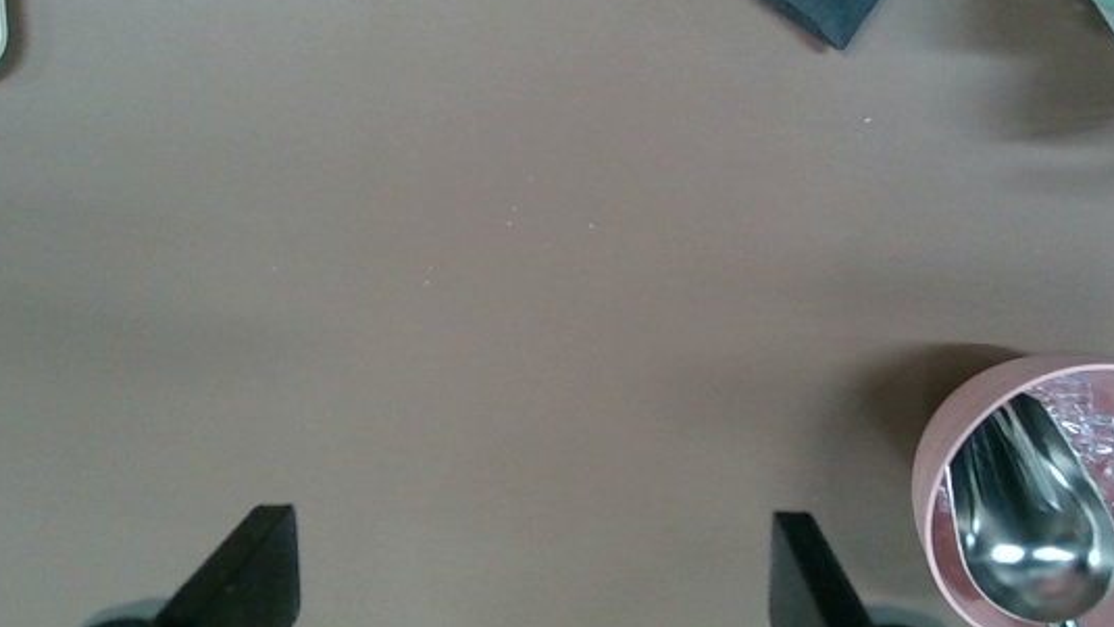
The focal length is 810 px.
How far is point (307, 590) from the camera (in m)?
0.60
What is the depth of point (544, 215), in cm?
54.3
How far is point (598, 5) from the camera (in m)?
0.52
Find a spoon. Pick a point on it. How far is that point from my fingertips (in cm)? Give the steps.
Where the fingertips would meet: pixel (541, 530), depth ≈ 16.4 cm
Spoon: pixel (1035, 525), depth ≈ 51.6 cm
Forward = object depth − fingertip depth = 51.6 − 16.4 = 35.2 cm
Right of the fingertips ≈ 29.6 cm
Down from the fingertips ≈ 12.7 cm
Straight-line distance = √(forward² + right² + down²) = √(35.2² + 29.6² + 12.7²) = 47.7 cm
